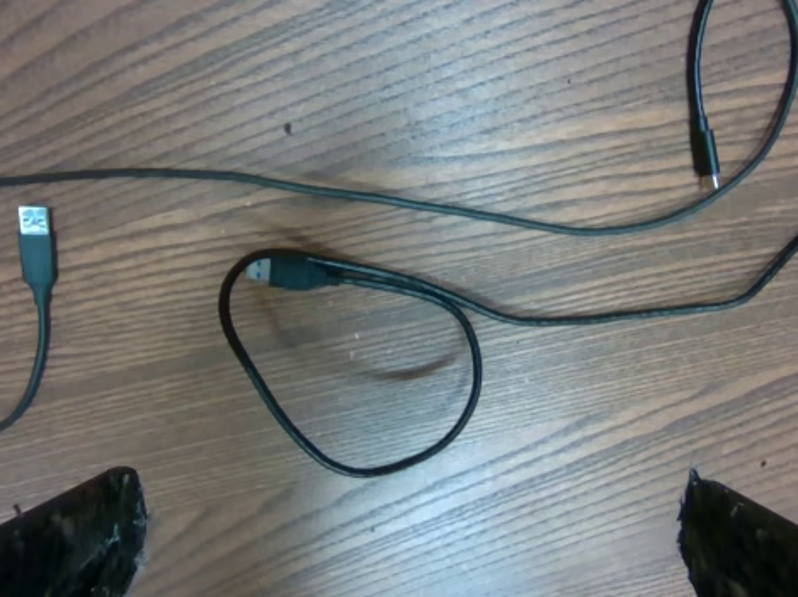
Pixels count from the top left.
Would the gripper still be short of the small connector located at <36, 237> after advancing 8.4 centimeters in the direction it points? yes
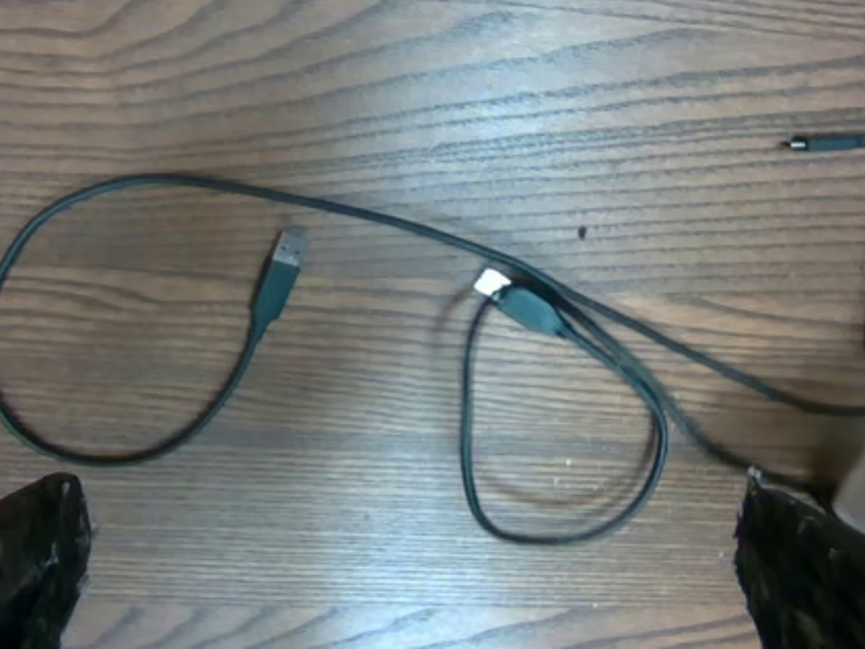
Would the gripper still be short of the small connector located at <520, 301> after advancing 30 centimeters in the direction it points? no
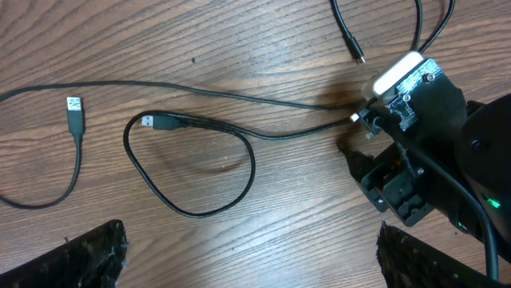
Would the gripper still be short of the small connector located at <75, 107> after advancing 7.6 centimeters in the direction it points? yes
